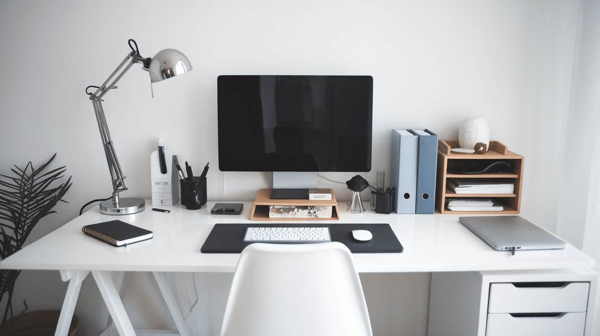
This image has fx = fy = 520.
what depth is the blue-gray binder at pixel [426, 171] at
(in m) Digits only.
1.97
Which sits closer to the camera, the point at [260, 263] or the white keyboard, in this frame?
point at [260, 263]
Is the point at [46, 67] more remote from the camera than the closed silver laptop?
Yes.
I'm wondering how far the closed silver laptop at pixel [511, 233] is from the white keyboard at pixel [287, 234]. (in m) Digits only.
0.74
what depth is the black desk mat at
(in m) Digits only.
1.79
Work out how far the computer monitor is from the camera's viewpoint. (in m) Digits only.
1.99
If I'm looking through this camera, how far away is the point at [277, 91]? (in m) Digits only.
1.96
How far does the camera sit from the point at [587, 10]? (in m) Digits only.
1.89
